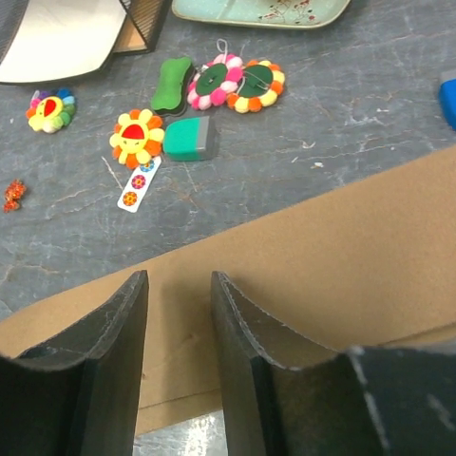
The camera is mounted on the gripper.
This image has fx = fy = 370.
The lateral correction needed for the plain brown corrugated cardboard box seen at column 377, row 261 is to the right.
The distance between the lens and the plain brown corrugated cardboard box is 12.8 centimeters.
